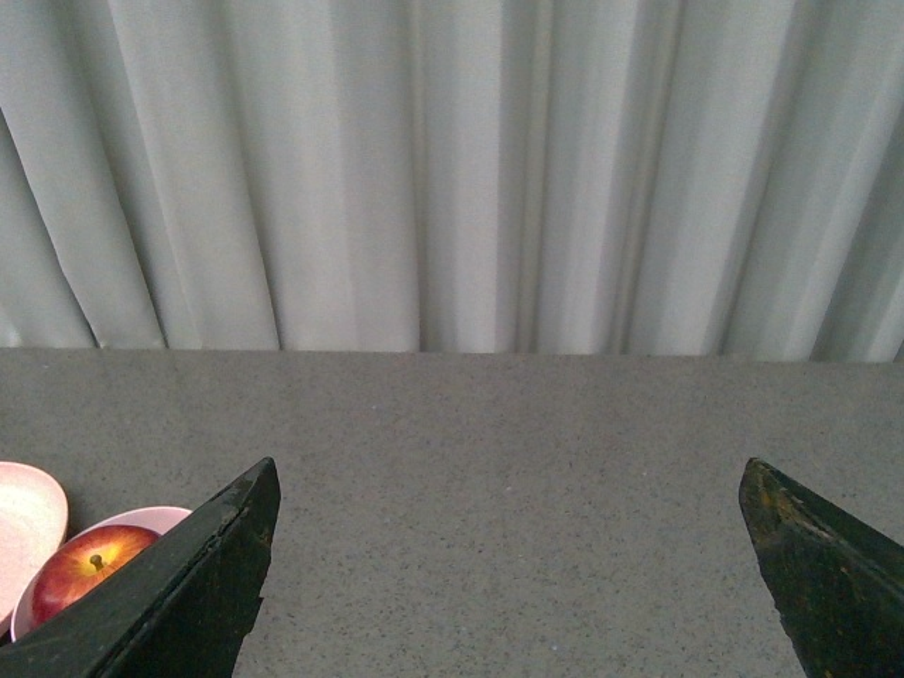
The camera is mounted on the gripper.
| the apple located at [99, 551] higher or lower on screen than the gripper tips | lower |
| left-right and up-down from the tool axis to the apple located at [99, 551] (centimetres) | left: 23.2, then down: 22.0 |
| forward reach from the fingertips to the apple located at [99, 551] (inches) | 6.4 |
